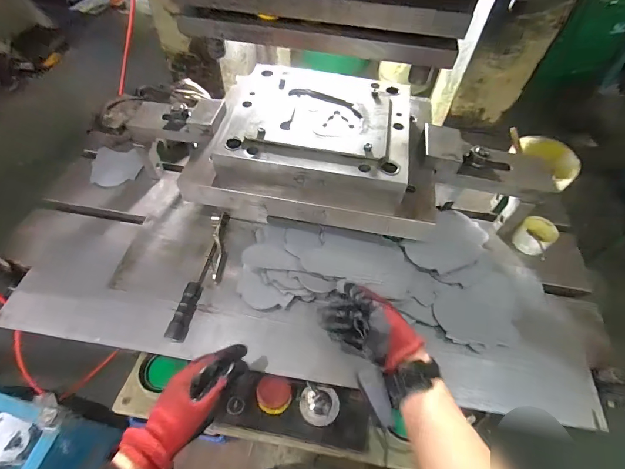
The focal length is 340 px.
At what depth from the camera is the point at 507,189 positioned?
2.048 ft

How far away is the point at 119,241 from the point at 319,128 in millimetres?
455

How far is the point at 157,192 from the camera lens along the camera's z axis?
2.475 ft

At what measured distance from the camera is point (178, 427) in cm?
38.1

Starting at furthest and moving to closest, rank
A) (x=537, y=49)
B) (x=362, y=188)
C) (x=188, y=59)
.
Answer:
(x=188, y=59) > (x=537, y=49) > (x=362, y=188)

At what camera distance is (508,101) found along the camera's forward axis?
85.2 cm

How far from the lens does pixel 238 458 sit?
1.194 meters

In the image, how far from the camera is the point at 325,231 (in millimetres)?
639

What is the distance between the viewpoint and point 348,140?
1.894ft

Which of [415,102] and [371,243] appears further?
[415,102]

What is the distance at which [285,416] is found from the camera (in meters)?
0.588

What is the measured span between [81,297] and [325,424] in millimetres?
484

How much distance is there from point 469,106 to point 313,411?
2.681 feet

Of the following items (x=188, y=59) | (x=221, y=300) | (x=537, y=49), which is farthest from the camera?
(x=188, y=59)

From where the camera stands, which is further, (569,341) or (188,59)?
(188,59)

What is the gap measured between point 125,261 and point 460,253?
652mm

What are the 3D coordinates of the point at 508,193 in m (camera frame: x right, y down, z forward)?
(0.364, -0.077, 0.629)

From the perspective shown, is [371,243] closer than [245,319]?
No

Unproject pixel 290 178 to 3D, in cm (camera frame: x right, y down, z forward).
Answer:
(-3.6, -9.2, 55.9)

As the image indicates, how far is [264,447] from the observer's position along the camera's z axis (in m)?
1.181

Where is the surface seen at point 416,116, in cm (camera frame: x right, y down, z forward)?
(22.1, -25.2, 72.3)

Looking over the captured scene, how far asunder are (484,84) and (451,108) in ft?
0.315

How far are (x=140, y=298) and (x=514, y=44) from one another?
93.6cm
